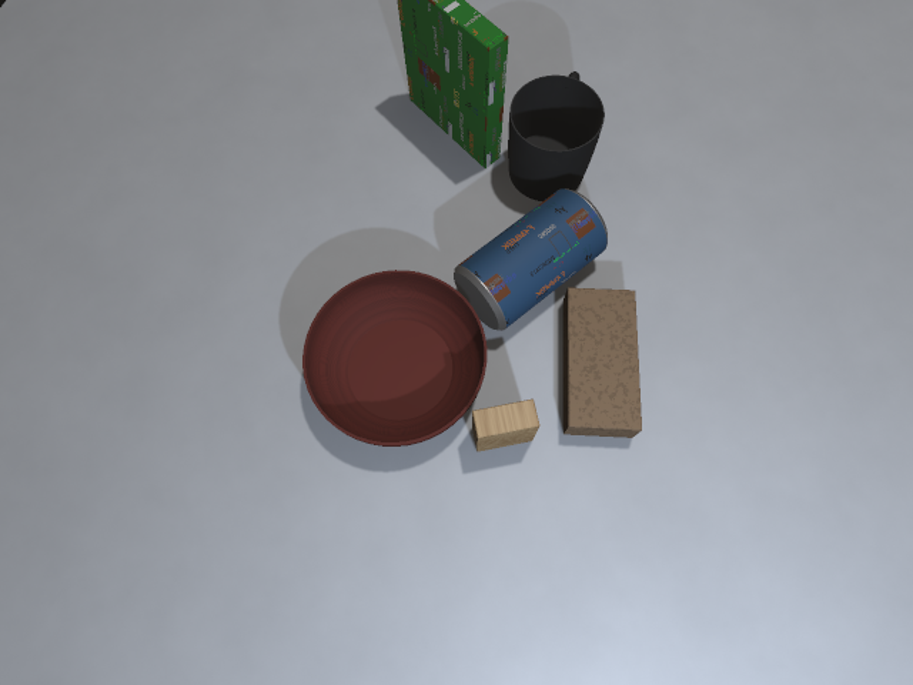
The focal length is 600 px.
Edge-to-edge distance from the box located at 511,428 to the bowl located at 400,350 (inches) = 0.2 in
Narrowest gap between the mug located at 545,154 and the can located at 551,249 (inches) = 0.5 in
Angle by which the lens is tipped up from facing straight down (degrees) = 20°
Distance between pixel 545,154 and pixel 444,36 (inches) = 4.9 in
